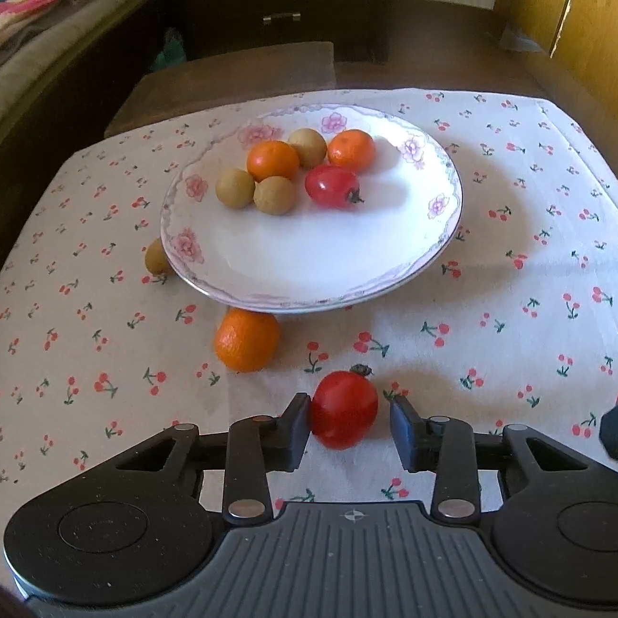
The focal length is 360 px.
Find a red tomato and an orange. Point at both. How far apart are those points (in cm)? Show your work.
Red tomato: at (345, 402), depth ≈ 13.9 cm
Orange: at (247, 335), depth ≈ 15.9 cm
Offset in the image plane ≈ 5.2 cm
Depth offset = 15.9 − 13.9 = 2.0 cm
Distance = √(offset in the image plane² + depth offset²) = √(5.2² + 2.0²) = 5.6 cm
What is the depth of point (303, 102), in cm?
28.2
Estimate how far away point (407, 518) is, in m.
0.056
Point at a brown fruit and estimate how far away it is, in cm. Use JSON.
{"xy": [274, 194], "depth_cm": 20.3}
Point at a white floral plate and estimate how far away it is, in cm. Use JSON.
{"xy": [313, 258], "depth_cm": 20.3}
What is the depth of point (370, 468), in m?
0.159
